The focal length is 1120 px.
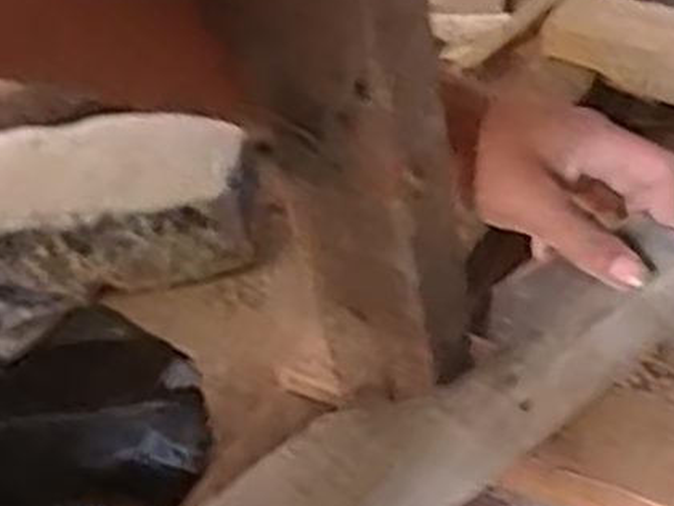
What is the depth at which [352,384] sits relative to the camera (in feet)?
1.785

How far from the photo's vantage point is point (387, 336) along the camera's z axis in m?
0.500

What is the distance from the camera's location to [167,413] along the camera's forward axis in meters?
0.606

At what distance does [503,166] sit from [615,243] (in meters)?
0.065

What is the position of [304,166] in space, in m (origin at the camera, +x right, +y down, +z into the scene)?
(-0.011, -0.033, 0.454)

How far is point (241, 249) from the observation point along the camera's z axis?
0.749 meters

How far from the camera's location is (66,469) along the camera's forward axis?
623 millimetres

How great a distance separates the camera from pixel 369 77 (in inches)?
15.74

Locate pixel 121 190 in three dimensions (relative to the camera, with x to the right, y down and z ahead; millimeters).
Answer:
(-125, -37, 742)

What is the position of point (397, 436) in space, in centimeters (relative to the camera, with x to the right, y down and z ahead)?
(2.7, 8.0, 49.5)

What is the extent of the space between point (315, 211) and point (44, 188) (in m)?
0.331

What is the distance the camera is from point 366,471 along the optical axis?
1.614ft

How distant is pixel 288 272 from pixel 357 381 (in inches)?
9.95

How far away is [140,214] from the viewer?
73.4 cm

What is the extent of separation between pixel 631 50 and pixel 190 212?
0.299m

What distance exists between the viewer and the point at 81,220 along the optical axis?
74.0 cm
